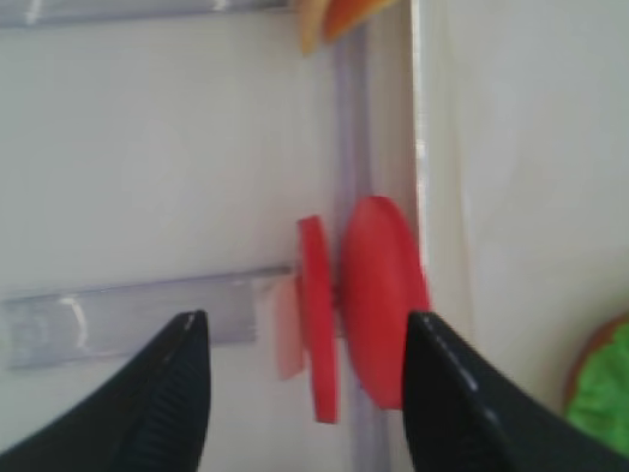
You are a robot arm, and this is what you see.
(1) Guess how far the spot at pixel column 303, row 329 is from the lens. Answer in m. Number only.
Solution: 0.215
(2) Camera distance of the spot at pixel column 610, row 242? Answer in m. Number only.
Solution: 0.284
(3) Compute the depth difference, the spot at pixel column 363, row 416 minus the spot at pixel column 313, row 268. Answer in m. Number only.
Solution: 0.091
